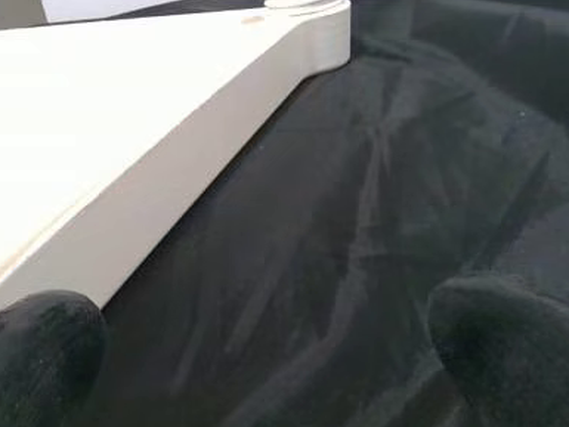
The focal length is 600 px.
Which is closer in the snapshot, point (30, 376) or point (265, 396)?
point (30, 376)

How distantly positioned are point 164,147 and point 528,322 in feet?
0.493

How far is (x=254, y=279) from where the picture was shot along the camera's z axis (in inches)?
7.28

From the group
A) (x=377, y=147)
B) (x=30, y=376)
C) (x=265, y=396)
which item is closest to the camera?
(x=30, y=376)

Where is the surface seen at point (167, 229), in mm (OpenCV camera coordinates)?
(-42, 6, 209)

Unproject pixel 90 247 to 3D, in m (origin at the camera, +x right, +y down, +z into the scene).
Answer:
(-0.055, 0.010, 0.166)

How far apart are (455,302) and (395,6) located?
13.87 inches

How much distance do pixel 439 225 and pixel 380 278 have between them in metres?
0.035

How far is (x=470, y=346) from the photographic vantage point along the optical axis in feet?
0.306

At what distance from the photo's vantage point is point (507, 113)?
0.275 m

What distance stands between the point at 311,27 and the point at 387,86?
0.058 metres

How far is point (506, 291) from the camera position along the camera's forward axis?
0.089m

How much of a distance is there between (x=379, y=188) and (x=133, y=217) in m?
0.094

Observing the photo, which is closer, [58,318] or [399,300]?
[58,318]

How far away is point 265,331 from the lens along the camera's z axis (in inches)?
6.47

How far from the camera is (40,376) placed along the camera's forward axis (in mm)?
73

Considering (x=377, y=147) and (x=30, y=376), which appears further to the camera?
(x=377, y=147)

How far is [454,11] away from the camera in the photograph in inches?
15.14

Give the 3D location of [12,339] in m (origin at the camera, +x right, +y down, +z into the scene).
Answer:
(-0.035, 0.016, 0.073)

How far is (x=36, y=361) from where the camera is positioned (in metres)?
0.073

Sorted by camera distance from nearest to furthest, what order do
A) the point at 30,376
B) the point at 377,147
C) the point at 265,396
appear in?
the point at 30,376
the point at 265,396
the point at 377,147

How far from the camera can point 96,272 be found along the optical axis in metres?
0.169

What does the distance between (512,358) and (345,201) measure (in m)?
0.144
